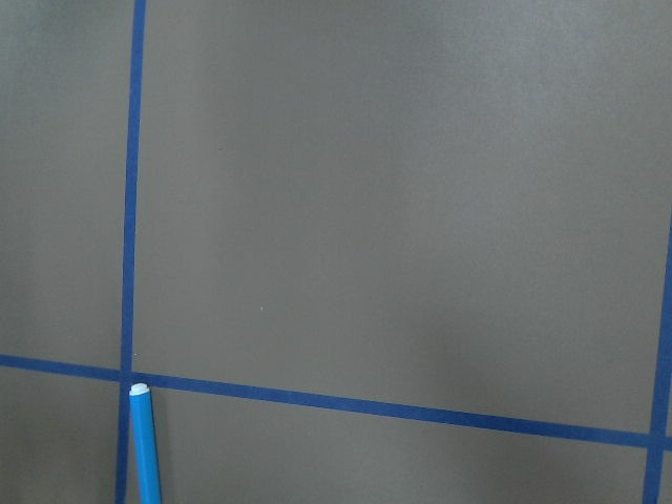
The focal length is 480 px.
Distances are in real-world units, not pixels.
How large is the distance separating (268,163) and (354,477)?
9.67 inches

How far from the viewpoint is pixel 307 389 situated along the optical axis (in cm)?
36.8

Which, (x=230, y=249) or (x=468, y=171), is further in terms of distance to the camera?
(x=230, y=249)

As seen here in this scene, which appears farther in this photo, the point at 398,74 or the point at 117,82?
the point at 117,82

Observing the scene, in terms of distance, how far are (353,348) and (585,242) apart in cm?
17.8

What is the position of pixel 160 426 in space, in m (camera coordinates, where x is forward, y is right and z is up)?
(0.391, -0.142, -0.143)

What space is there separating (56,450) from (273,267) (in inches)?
9.79

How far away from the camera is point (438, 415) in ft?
1.152

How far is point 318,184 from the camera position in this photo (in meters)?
0.361

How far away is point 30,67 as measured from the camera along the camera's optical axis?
1.321 ft

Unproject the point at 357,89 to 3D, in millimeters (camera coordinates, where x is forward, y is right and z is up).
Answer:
(354, 15, 117)

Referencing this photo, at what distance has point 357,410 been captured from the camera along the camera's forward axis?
0.362 metres

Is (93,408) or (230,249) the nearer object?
(230,249)

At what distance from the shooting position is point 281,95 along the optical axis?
0.364 m

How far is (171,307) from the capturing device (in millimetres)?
386

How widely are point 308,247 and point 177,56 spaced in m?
0.182

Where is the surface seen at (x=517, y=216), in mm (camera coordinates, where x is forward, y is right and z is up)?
(337, 126, 23)

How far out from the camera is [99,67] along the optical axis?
391mm

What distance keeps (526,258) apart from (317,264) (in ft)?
0.488

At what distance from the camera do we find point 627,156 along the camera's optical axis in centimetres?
32.3

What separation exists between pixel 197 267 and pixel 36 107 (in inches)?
7.68
